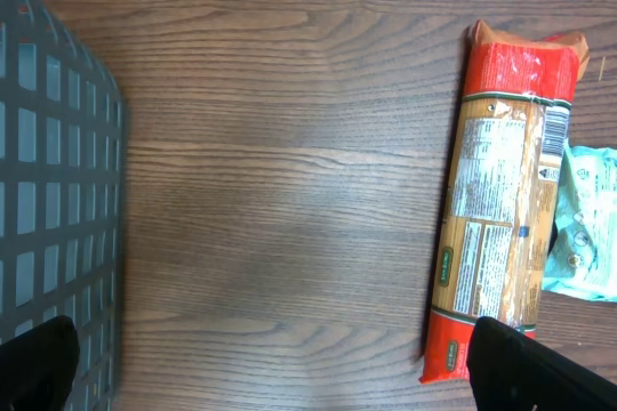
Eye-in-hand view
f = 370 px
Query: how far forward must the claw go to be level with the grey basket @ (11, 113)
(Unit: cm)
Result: Approx. 12.0 centimetres.
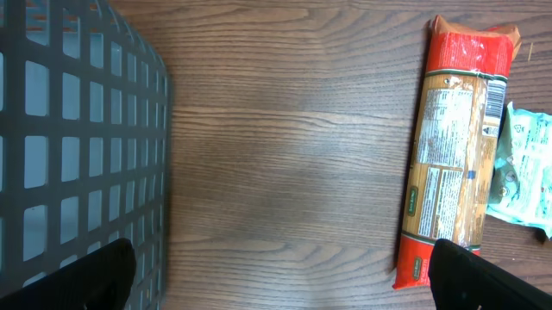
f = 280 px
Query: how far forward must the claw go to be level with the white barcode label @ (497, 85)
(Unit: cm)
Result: Approx. 22.0 centimetres.
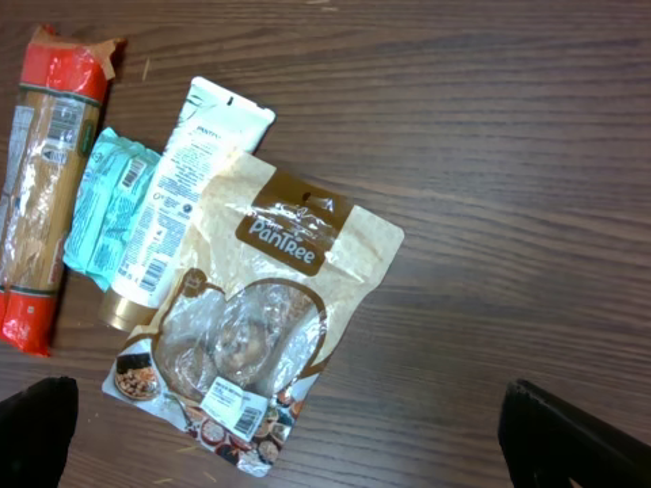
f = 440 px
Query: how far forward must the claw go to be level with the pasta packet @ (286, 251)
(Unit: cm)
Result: Approx. 22.7 centimetres.
